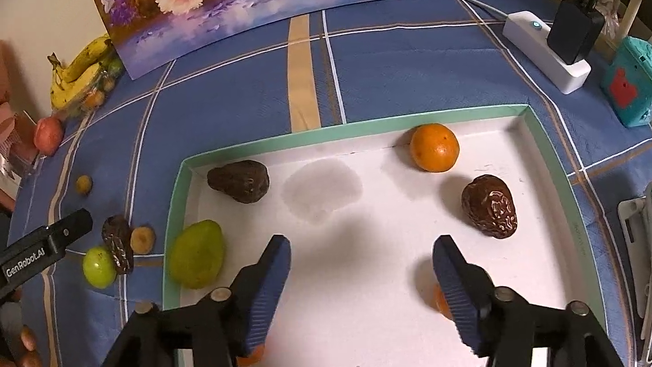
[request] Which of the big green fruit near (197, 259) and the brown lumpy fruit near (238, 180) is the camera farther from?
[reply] Farther: the brown lumpy fruit
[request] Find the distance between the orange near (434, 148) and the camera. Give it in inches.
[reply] 7.2 in or so.
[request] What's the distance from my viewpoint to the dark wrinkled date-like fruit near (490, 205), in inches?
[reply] It's about 6.2 in away.
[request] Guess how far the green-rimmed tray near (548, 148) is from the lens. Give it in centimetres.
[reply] I'd say 17.5 cm.
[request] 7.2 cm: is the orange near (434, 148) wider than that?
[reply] No
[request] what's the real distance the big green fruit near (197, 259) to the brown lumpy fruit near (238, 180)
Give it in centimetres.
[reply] Straight line: 6.4 cm.
